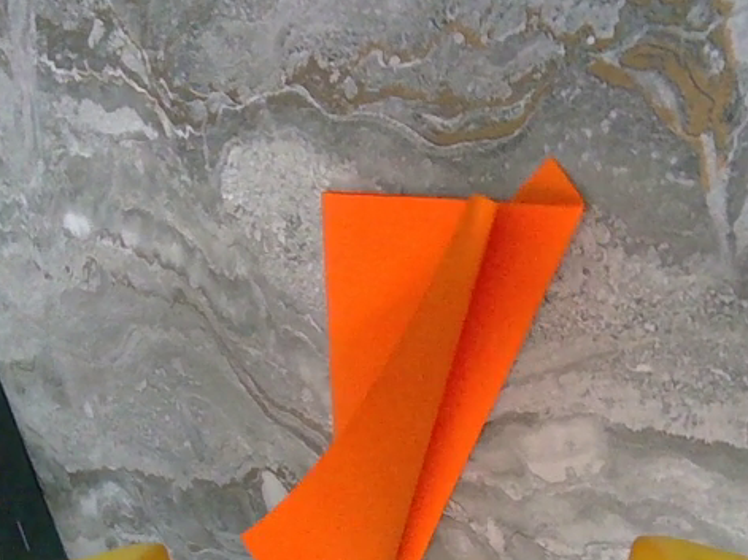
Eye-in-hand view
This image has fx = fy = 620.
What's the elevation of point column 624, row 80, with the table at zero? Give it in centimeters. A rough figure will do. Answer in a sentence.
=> Its height is 0 cm.
